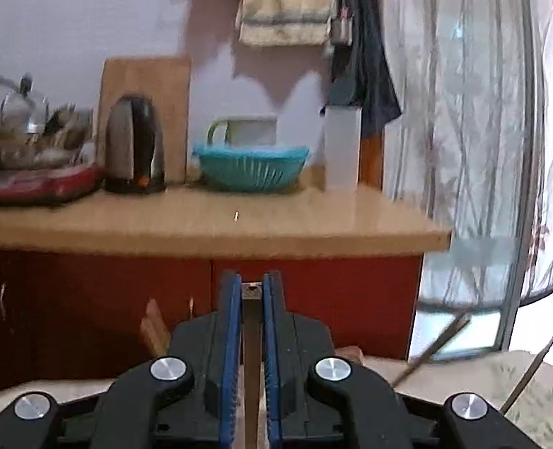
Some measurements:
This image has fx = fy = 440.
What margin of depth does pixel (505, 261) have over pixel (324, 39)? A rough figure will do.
0.48 m
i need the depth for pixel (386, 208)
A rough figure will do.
0.91 m
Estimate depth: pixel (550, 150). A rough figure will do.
1.59 m
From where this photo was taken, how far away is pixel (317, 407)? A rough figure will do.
0.07 m
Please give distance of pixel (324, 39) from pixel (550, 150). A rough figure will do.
1.17 m
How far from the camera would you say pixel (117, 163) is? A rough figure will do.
0.94 m
